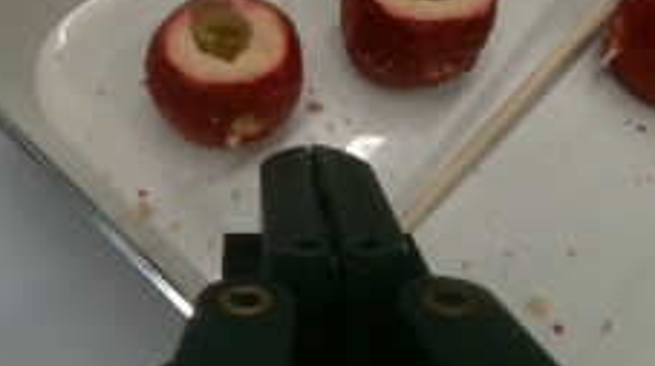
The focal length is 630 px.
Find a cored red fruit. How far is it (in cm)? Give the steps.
Pixel: (223, 61)
Endpoints: (145, 69), (301, 69)
Size in pixels = 301 - 145 = 156 px
Physical size: about 2.8 cm
Distance = focal length * physical size / size in pixels = 630 * 2.8 / 156 = 11.3 cm
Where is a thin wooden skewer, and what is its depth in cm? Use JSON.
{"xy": [509, 113], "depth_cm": 12.7}
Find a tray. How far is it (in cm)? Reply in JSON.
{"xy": [613, 220], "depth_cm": 11.8}
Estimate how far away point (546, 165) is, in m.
0.12
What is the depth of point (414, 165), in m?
0.12
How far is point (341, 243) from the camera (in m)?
0.08
